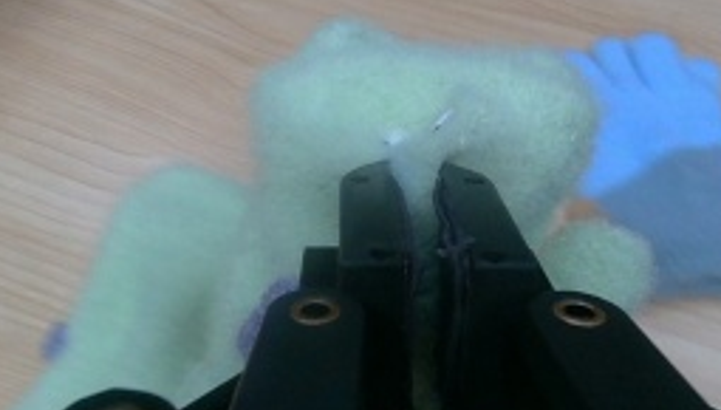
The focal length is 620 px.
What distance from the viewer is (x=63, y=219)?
23.3 centimetres

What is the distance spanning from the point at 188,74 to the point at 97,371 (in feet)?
0.472

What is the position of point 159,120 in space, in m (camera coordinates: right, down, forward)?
(-0.086, -0.036, 0.261)

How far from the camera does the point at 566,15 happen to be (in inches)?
11.98

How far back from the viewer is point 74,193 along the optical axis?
0.786ft

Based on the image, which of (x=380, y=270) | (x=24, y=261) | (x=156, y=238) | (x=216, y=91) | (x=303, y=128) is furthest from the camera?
(x=216, y=91)

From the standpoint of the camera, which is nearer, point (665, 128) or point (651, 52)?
point (665, 128)

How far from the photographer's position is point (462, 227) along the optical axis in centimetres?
8.1

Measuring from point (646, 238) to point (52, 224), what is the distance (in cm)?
21.8

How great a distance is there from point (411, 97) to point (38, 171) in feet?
0.637

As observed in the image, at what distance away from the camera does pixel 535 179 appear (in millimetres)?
122

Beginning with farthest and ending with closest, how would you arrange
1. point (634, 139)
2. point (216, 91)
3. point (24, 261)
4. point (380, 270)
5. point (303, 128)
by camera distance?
point (216, 91)
point (634, 139)
point (24, 261)
point (303, 128)
point (380, 270)

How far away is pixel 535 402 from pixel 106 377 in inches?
5.81

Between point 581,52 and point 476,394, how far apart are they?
0.245m

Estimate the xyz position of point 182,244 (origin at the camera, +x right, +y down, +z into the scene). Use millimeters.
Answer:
(-57, 13, 197)

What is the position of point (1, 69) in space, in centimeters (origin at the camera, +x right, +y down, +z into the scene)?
(-16.5, -6.2, 27.6)

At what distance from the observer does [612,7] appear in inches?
12.15

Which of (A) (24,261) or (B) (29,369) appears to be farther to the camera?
(A) (24,261)

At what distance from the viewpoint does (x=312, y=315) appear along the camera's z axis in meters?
0.071

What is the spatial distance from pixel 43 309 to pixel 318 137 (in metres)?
0.154

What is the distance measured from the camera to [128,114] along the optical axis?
26.3 centimetres

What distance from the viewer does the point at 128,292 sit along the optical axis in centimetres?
19.3

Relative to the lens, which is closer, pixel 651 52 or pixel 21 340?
pixel 21 340
